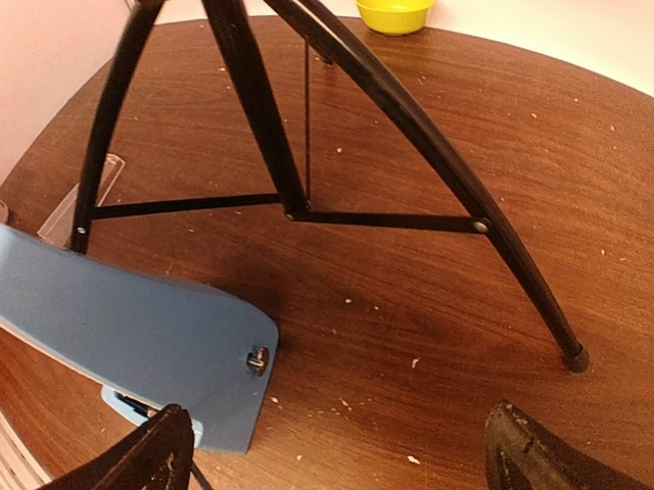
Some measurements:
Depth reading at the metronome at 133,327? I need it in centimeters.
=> 12.0
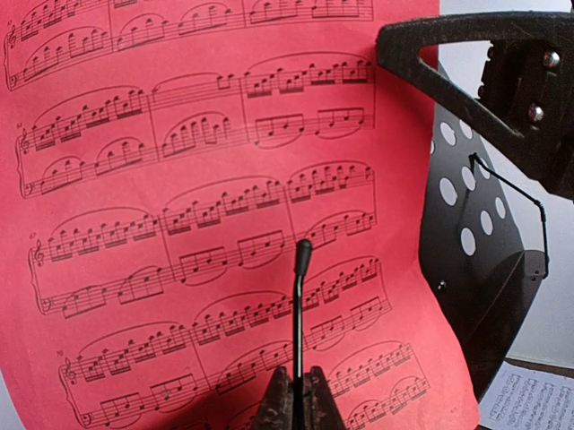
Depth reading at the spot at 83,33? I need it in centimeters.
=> 7.1
